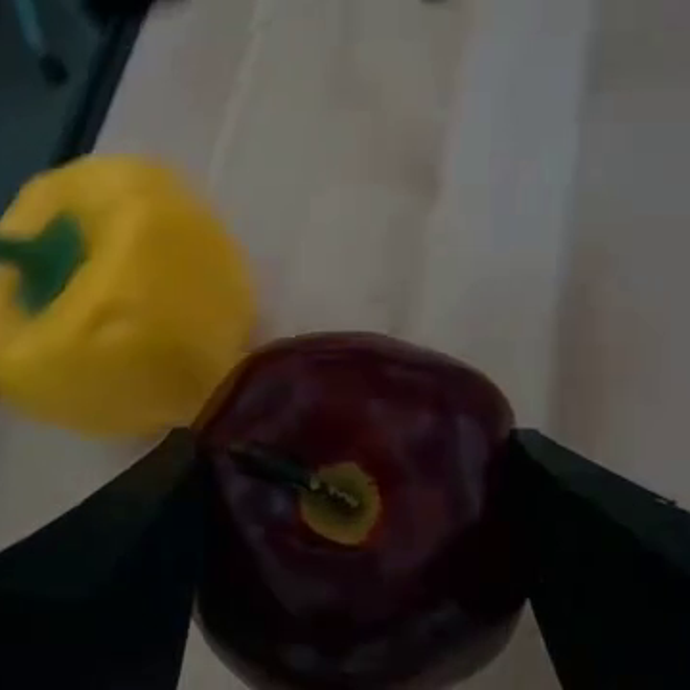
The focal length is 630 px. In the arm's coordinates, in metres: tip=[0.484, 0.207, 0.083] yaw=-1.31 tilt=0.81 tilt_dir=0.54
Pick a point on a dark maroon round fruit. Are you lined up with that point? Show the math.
Dark maroon round fruit: at (351, 508)
Where the gripper would land if lowered vertically: (360, 455)
Gap right in the picture ~ 0.002 m
Gap up in the picture ~ -0.012 m
Picture right, in the arm's axes = (cos(yaw), sin(yaw)) = (cos(-1.31), sin(-1.31)) = (0.258, -0.966)
Picture up, in the arm's axes = (-sin(yaw), cos(yaw)) = (0.966, 0.258)
Move = gap right * picture right + gap up * picture up = 0.002 * (0.258, -0.966) + (-0.012) * (0.966, 0.258) = (-0.011, -0.005) m
New position = tip + move = (0.484, 0.207) + (-0.011, -0.005) = (0.473, 0.202) m
Distance to move = sqrt((-0.011)**2 + (-0.005)**2) = 0.012 m
Lined up (within 0.02 m)? 0.012 < 0.02, so yes
